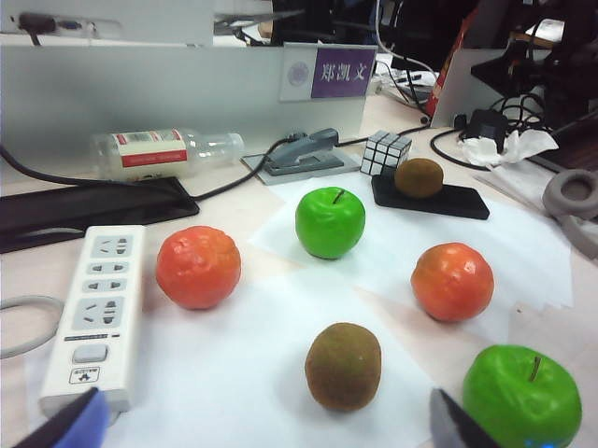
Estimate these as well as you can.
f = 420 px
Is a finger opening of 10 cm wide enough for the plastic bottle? Yes.
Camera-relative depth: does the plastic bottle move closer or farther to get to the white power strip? closer
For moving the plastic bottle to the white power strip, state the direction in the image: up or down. down
